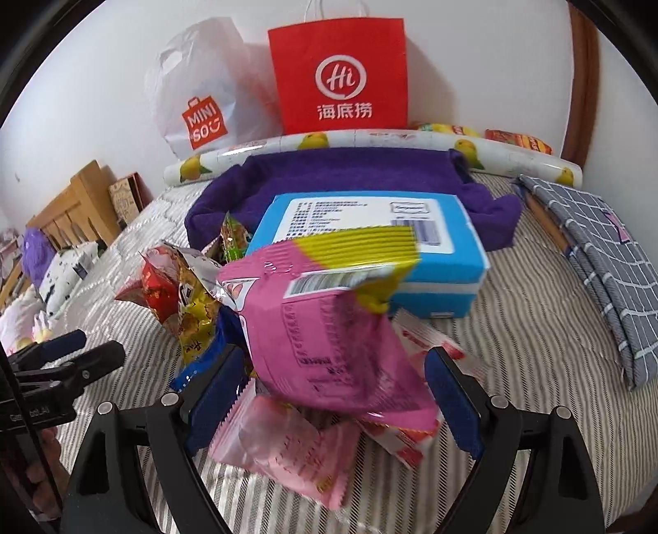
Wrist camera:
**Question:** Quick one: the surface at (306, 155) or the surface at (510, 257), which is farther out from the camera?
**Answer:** the surface at (306, 155)

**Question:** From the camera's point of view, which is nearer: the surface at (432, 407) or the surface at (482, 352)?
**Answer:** the surface at (432, 407)

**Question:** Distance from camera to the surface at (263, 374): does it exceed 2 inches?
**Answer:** yes

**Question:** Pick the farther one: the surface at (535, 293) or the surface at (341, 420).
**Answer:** the surface at (535, 293)

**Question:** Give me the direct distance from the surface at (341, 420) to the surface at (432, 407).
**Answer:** 1.8 inches

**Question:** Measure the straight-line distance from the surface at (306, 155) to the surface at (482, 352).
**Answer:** 14.4 inches

